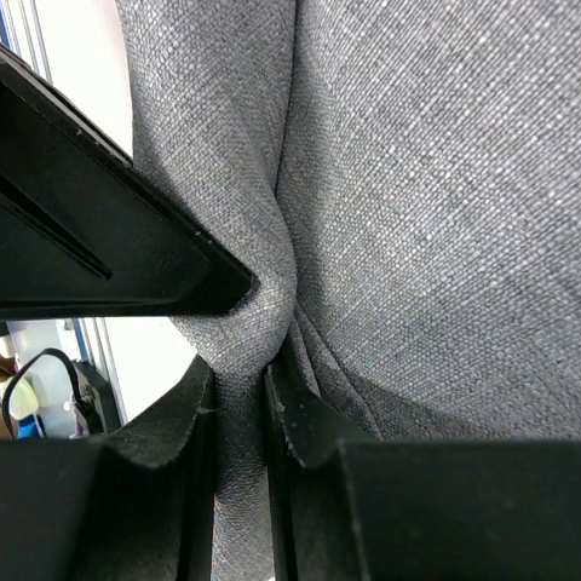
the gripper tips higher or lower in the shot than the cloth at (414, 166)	lower
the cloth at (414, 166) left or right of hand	right
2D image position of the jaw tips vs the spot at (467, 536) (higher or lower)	higher
